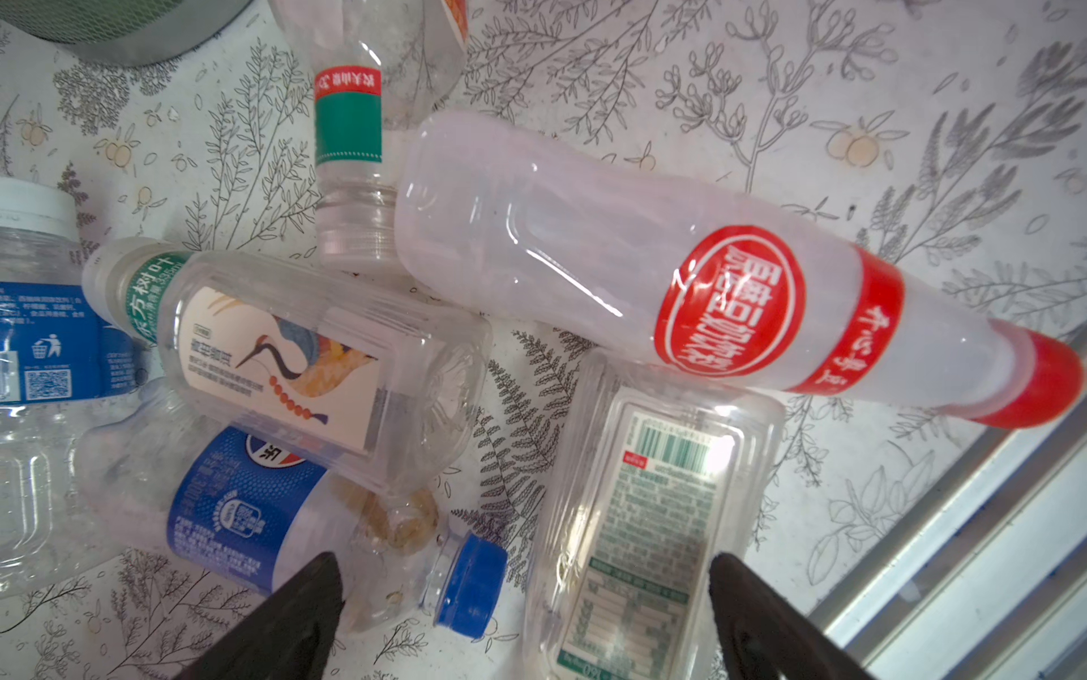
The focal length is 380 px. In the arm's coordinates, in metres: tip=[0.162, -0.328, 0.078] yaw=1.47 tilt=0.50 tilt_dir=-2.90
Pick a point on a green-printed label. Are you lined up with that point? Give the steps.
Green-printed label: pixel (646, 500)
Going straight down, the gripper lands at: (553, 483)
Gap right in the image ≈ 0.031 m
Gap up in the image ≈ 0.015 m, after correcting for the viewing angle (in raw pixels, the point is below the landing spot)
Image right, in the arm's axes = (cos(yaw), sin(yaw)) = (cos(1.47), sin(1.47)) = (0.101, 0.995)
Image up, in the arm's axes = (-sin(yaw), cos(yaw)) = (-0.995, 0.101)
Move = gap right × image right + gap up × image up = 0.031 × (0.101, 0.995) + 0.015 × (-0.995, 0.101) = (-0.012, 0.032) m
Target = tip + move = (0.162, -0.328) + (-0.012, 0.032) = (0.150, -0.296) m
Length of the move = √((-0.012)² + 0.032²) = 0.034 m
Lined up (within 0.02 m)? 0.034 ≥ 0.02, so no
